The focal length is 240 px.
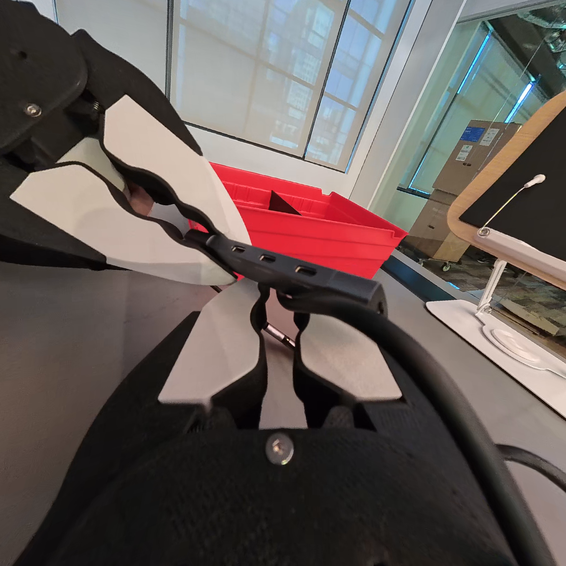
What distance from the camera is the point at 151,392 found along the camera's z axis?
0.214 feet

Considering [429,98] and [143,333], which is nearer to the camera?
[143,333]

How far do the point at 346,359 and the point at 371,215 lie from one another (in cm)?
39.6

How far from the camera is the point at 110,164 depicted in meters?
0.122

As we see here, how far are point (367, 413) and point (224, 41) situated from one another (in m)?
3.037

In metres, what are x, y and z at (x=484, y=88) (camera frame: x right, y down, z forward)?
(2.987, -2.882, 3.520)

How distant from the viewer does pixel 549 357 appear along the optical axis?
37.1 centimetres

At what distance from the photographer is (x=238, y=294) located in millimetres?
105

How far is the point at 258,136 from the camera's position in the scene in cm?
264.3

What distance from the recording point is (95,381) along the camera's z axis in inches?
6.33

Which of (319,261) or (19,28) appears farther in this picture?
(319,261)

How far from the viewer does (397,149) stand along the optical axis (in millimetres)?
3143

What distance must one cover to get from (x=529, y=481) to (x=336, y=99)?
3.482m

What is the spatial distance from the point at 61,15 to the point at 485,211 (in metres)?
2.892

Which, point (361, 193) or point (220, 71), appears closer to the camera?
point (220, 71)

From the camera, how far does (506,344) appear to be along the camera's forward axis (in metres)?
0.349

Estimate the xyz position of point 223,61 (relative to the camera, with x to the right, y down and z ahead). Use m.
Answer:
(-0.548, -2.031, 2.180)

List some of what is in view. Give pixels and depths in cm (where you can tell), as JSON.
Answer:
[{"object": "smooth grey table", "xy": [77, 321], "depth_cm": 19.5}, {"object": "red plastic bin", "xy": [305, 241], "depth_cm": 29.2}, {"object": "black cable", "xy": [535, 460]}]
